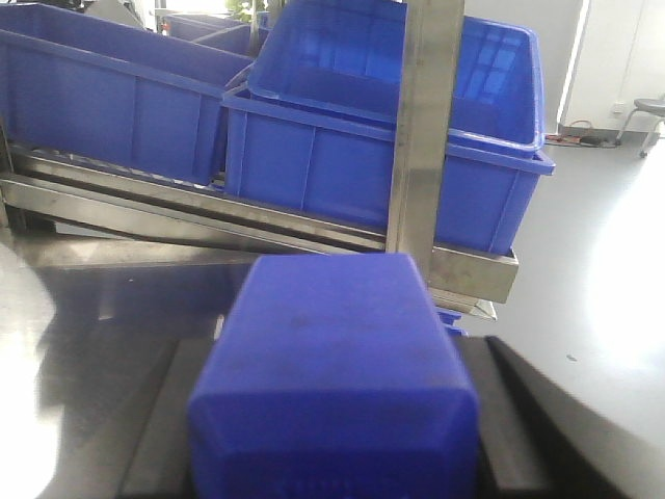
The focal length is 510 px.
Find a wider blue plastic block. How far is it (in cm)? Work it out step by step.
Location: (334, 392)
Edge pixels: (201, 376), (468, 376)
Span in pixels = 468 - 201 = 267 px
Physical span: about 4.0 cm
Depth = focal length * physical span / span in pixels = 510 * 4.0 / 267 = 7.6 cm
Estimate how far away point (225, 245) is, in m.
0.745
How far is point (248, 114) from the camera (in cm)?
72.9
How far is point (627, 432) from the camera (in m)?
0.077
